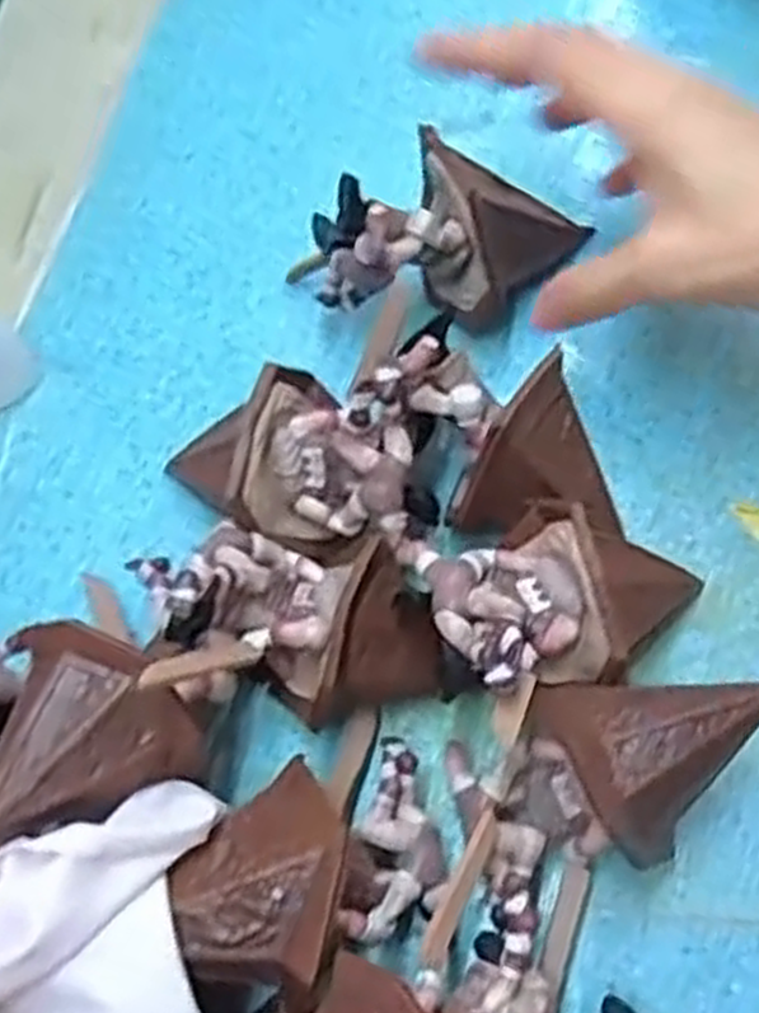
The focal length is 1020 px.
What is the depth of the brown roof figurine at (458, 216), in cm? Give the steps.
Opposite edges: (339, 177), (523, 294)
True span ≈ 8.1 cm
Span in the image = √((523 − 339)² + (294 − 177)²) = 218 px
Distance from the camera = focal length × true span / span in the image = 1020 × 8.1 / 218 = 37.9 cm
